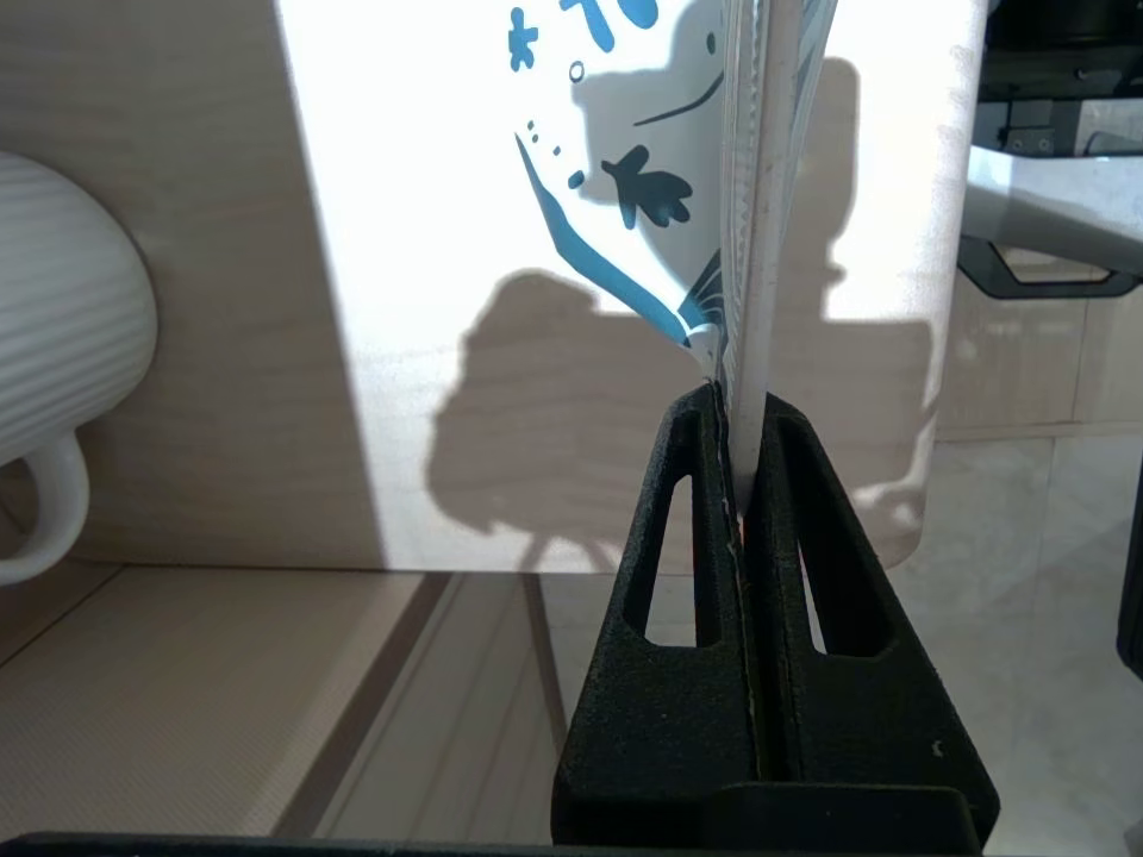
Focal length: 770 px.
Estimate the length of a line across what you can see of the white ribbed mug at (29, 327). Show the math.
Actual size ≈ 12.8 cm
Edges: (29, 161), (29, 576)
Size in the image = 576 - 161 = 415 px
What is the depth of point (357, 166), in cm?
24.0
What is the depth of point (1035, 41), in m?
0.71
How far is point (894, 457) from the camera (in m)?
0.27
